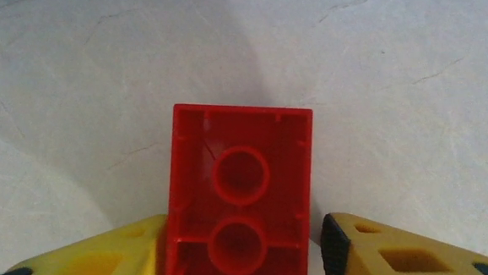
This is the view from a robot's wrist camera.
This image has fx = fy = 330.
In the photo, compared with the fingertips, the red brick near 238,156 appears higher.
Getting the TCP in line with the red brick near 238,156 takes 0.3 centimeters left and 2.8 centimeters up.
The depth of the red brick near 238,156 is 7.8 centimeters.
